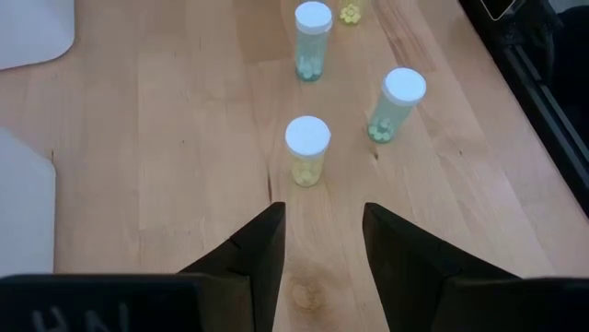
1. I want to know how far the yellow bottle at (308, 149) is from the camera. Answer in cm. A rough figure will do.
18 cm from the camera.
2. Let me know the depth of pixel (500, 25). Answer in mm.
About 294 mm from the camera.
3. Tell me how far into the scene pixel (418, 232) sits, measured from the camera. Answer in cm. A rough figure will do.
8 cm, roughly.
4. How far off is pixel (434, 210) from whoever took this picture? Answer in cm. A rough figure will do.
23 cm from the camera.
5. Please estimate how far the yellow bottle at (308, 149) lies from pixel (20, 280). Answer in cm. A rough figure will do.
It's about 15 cm.
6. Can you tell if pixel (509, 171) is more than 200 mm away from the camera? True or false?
true
